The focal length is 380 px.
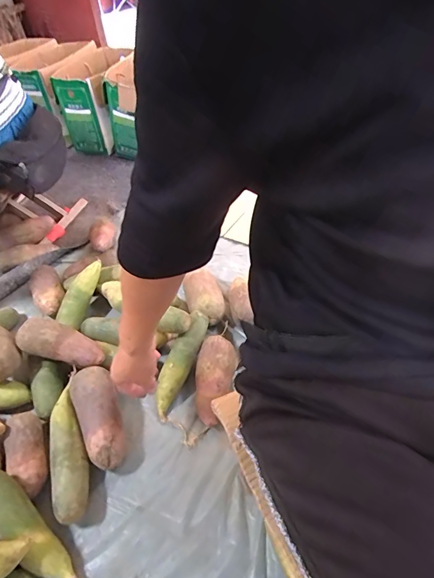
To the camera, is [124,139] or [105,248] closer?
[105,248]

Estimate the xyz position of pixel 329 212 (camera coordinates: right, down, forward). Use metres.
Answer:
(0.057, -0.039, 0.190)

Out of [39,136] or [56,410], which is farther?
[39,136]

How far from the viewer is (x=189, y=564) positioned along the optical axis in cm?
51.8

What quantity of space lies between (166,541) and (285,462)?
36.9cm

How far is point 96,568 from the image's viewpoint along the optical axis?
1.721 ft

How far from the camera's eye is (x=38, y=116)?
0.912 metres

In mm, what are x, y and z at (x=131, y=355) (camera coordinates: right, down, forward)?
(-112, 87, 496)

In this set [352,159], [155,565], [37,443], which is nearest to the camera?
[352,159]

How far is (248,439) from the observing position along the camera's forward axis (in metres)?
0.316

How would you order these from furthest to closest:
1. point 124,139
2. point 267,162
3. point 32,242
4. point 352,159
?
point 124,139 → point 32,242 → point 267,162 → point 352,159

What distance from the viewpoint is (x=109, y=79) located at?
121.9 centimetres

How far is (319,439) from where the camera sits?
265mm

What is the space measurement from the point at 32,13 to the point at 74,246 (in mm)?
2089

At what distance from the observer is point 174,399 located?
693 mm

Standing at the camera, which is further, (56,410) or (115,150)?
(115,150)

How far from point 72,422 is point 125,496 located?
0.491 ft

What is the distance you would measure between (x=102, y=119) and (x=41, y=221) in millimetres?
524

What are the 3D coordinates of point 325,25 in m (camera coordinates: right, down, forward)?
(0.046, -0.111, 0.159)

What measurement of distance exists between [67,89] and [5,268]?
684 millimetres

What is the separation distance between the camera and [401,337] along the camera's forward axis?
246 mm

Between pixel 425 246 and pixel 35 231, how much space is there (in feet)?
3.299

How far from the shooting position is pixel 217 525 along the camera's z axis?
54.6 cm
